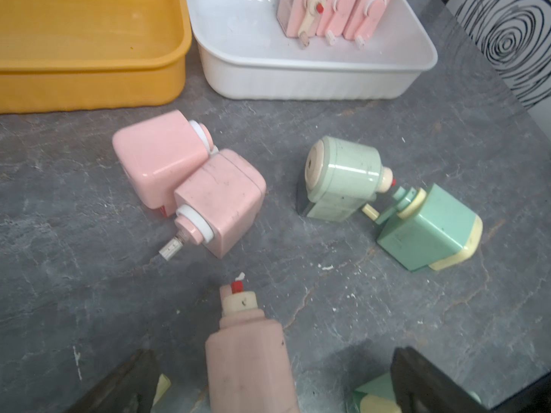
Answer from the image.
Q: Left/right offset of the pink pencil sharpener near 221,196 with respect to the end effector?
A: 4.2 centimetres left
Q: In this image, how far are the gripper's fingertips from the yellow plastic tub near 16,49?
A: 43.9 centimetres
Q: How far must you still advance to be level with the pink pencil sharpener near 221,196?
A: 12.5 centimetres
